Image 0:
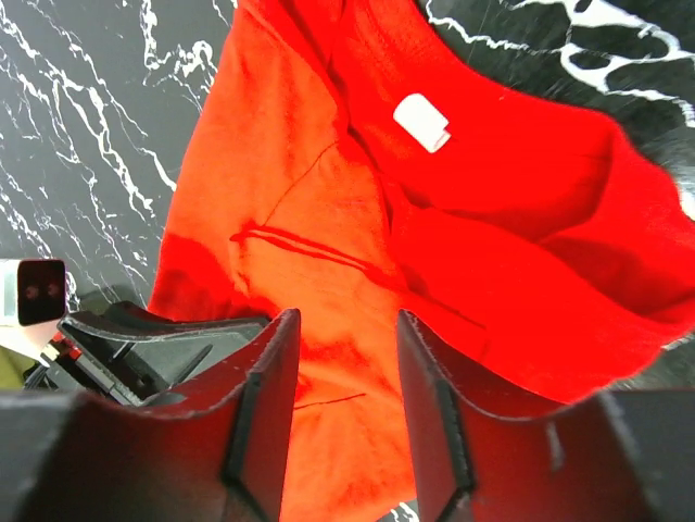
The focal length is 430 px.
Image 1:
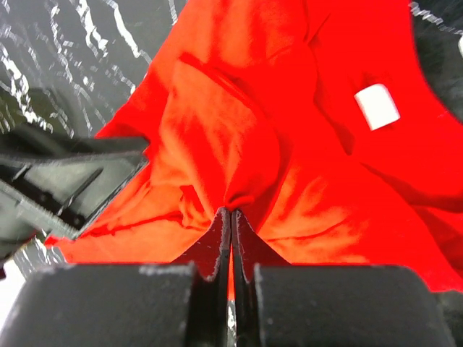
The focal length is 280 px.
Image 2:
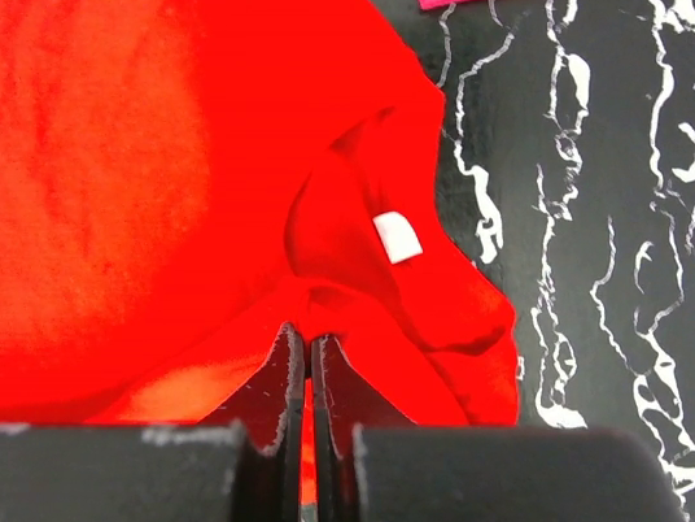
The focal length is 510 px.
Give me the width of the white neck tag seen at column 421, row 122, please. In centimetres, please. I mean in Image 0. 1.6
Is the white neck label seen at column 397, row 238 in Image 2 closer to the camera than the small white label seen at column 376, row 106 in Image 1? Nope.
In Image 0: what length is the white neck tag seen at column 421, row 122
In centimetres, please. 2.9
